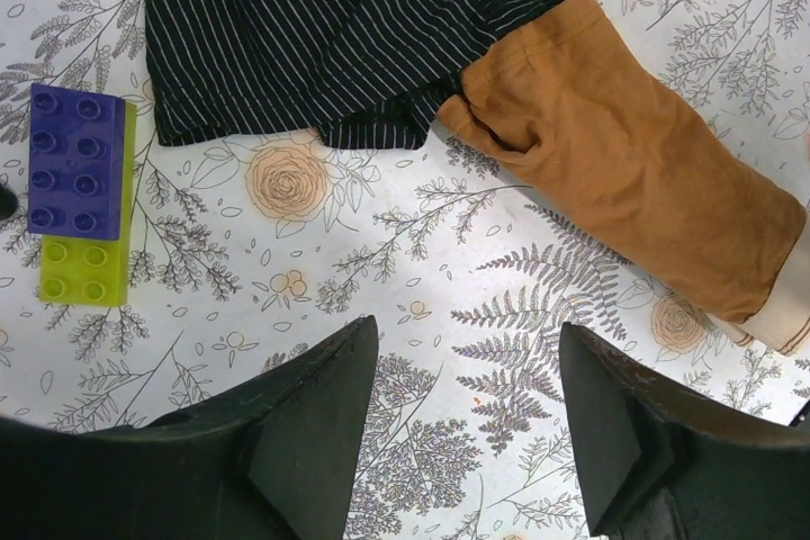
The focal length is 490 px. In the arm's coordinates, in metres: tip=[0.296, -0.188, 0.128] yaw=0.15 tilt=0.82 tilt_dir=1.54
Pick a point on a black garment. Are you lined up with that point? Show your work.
Black garment: at (333, 68)
Going straight down, the gripper lands at: (431, 294)
Gap right in the picture ~ -0.046 m
Gap up in the picture ~ 0.108 m
Picture right, in the arm's axes = (cos(yaw), sin(yaw)) = (cos(0.15), sin(0.15)) = (0.989, 0.149)
Picture up, in the arm's axes = (-sin(yaw), cos(yaw)) = (-0.149, 0.989)
Move = gap right * picture right + gap up * picture up = -0.046 * (0.989, 0.149) + 0.108 * (-0.149, 0.989) = (-0.062, 0.100) m
Target = tip + move = (0.296, -0.188) + (-0.062, 0.100) = (0.234, -0.088) m
Distance to move = sqrt((-0.062)**2 + 0.100**2) = 0.118 m
Lined up (within 0.02 m)? 0.118 >= 0.02, so no
